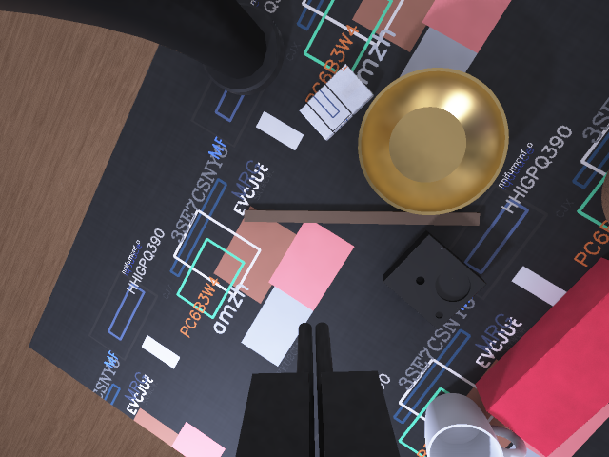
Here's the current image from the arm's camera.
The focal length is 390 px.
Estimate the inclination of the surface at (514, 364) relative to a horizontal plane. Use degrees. 90
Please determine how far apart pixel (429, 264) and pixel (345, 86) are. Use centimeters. 20.3
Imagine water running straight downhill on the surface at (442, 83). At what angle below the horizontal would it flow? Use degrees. 49
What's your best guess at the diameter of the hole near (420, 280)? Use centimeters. 0.9
